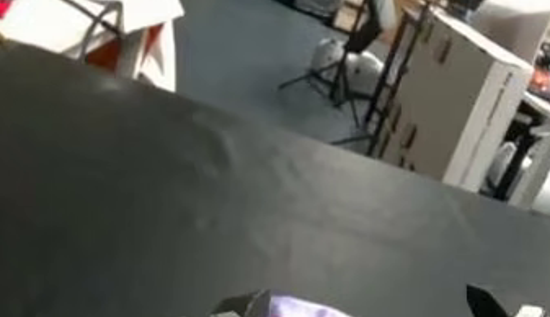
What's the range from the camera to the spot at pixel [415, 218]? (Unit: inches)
21.2 in

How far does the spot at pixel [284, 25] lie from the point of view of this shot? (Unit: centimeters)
523.5 cm

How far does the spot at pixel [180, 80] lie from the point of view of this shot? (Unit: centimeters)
306.2 cm

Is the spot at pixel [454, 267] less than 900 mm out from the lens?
yes

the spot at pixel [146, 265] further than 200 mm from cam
yes

